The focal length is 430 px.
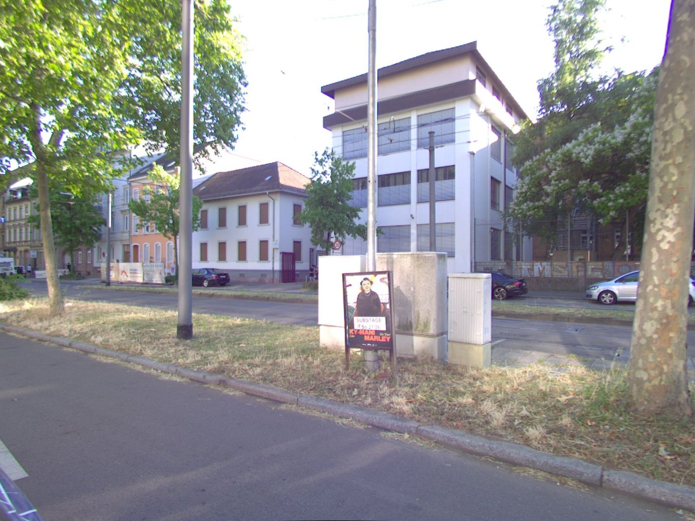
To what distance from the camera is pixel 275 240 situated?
3755 cm

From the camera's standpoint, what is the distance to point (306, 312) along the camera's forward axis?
594 inches

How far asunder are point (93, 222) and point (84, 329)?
46.4 meters

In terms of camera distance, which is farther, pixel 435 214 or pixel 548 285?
pixel 548 285

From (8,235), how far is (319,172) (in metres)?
72.1

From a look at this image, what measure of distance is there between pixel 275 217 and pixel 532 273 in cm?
2124

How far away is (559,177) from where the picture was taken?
22566mm

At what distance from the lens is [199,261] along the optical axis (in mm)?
43483

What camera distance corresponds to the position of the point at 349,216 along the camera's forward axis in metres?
30.0

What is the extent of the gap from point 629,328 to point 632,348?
132 inches

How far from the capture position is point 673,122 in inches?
137

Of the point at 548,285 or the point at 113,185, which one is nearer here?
the point at 113,185

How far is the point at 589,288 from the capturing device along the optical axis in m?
19.9

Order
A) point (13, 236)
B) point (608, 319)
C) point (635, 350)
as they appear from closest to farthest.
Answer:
point (635, 350) → point (608, 319) → point (13, 236)

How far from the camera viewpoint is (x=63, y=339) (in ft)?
26.2

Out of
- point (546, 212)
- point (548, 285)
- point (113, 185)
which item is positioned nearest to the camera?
point (113, 185)

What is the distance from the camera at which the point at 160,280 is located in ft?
123

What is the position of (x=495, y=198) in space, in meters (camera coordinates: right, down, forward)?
(11.71, -4.80, 34.61)

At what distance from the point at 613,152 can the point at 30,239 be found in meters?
77.9

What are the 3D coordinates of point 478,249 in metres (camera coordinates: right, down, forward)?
(8.80, -0.73, 29.32)

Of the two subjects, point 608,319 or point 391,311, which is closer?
point 391,311

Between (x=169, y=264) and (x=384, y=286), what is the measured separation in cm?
4578

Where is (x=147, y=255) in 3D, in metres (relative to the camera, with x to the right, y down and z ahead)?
(-22.63, -0.57, 48.60)
